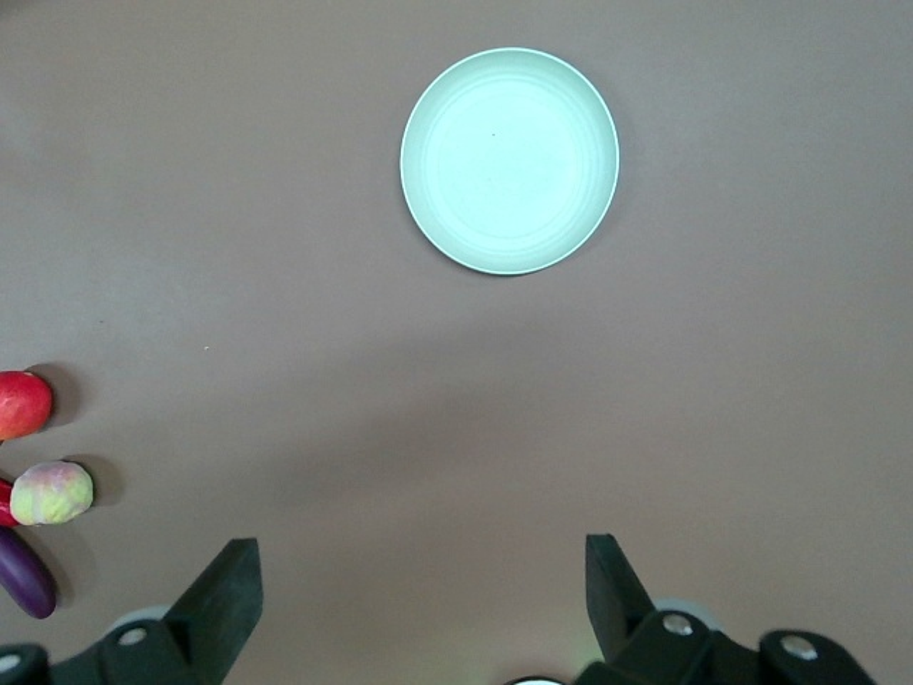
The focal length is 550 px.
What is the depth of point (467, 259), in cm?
59.3
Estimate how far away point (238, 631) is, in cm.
13.4
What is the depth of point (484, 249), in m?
0.595
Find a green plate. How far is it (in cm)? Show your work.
Position in the image: (509, 161)
Opposite edges: (509, 47), (509, 274)
Apparent span = 274 − 47 = 227 px
Physical span ≈ 22.6 cm
Distance from the camera = focal length × physical span / apparent span = 550 × 22.6 / 227 = 54.8 cm
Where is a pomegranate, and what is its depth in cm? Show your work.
Position in the image: (20, 403)
Opposite edges: (27, 371), (27, 435)
Apparent span = 435 − 371 = 64 px
Physical span ≈ 7.3 cm
Distance from the camera = focal length × physical span / apparent span = 550 × 7.3 / 64 = 62.7 cm
